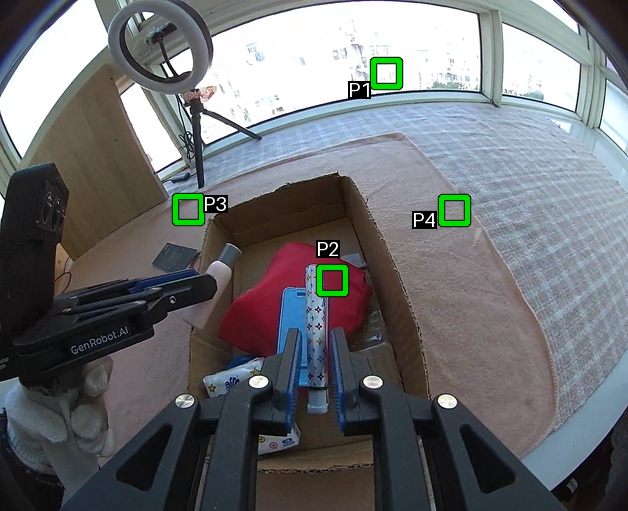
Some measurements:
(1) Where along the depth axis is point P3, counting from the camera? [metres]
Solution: 0.419
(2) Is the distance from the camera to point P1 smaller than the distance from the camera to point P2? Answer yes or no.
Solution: no
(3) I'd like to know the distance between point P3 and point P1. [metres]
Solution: 0.588
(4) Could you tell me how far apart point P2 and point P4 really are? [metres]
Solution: 0.193
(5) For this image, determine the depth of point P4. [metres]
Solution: 0.265
